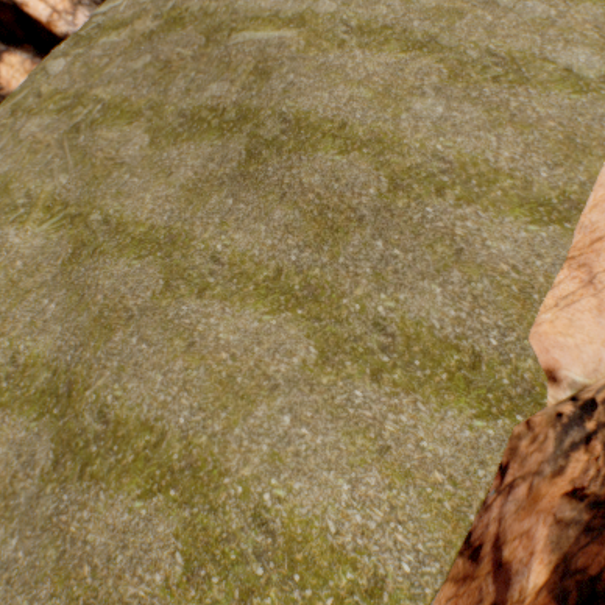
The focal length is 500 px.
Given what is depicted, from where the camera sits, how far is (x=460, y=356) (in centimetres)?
682

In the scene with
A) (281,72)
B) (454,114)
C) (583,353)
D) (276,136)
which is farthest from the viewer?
(281,72)

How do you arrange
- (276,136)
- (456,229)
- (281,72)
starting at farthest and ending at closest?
(281,72) > (276,136) > (456,229)

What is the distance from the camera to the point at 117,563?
6285 millimetres

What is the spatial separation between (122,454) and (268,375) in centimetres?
226

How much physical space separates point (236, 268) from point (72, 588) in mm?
4858

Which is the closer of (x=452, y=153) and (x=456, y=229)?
(x=456, y=229)

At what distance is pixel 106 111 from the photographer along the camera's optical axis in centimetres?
1307

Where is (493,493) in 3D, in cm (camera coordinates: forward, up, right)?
(579, -221, 225)

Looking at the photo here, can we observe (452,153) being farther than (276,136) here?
No

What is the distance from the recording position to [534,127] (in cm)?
821

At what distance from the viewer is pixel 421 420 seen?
6476 millimetres

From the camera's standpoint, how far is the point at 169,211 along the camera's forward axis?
33.1ft

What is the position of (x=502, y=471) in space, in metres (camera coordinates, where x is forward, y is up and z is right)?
(5.93, -2.01, 2.42)

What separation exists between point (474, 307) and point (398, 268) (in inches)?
50.7

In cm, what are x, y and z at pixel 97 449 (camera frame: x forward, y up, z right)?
(744, -206, -286)

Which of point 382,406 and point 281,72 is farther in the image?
point 281,72

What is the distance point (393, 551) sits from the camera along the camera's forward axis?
18.5ft

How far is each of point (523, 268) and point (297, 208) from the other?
12.6ft

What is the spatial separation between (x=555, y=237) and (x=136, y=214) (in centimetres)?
794

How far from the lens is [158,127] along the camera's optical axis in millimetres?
11861

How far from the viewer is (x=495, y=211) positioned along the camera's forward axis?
7.55 metres

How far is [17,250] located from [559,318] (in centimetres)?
1099
